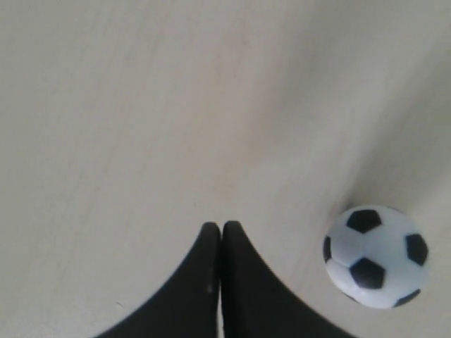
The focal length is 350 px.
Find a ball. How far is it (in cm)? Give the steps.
Location: (375, 249)
Edge pixels: (376, 205), (376, 308)
Span in pixels = 308 − 205 = 103 px
Actual span ≈ 3.2 cm
Distance from the camera = focal length × actual span / span in pixels = 350 × 3.2 / 103 = 10.9 cm
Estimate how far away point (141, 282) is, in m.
0.15
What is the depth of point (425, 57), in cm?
12.7
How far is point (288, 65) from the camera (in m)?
0.13
